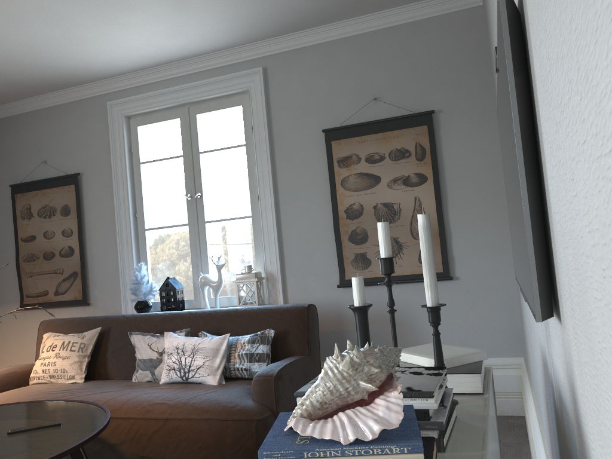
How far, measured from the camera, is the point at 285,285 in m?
3.91

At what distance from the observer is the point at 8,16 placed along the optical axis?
10.6 feet

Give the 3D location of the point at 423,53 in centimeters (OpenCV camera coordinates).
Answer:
(80, -118, 361)

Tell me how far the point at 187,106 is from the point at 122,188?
0.87 m

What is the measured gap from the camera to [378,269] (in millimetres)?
3651

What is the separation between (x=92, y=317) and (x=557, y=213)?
3.66 m

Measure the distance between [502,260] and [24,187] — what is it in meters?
4.04

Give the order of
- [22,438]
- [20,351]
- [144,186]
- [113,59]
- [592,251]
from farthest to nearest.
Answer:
[20,351], [144,186], [113,59], [22,438], [592,251]

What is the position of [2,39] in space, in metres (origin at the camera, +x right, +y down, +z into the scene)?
(-2.02, -1.24, 3.53)

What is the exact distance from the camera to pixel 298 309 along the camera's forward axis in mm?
3254

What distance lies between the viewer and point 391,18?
3659mm

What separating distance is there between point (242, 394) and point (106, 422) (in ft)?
2.39

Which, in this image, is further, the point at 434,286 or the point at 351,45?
the point at 351,45

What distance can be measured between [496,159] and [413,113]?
62 centimetres

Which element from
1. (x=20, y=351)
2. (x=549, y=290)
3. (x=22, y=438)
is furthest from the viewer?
(x=20, y=351)

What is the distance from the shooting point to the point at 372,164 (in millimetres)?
3665

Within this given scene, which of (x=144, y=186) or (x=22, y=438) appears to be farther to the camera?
(x=144, y=186)

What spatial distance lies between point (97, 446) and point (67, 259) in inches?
85.9

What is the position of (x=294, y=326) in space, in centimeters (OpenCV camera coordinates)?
(-7, 61, 322)

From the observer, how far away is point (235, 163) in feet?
13.5

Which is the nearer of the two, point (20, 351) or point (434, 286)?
point (434, 286)

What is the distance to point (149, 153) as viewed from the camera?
14.4 ft

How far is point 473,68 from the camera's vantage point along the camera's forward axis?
3.50 m
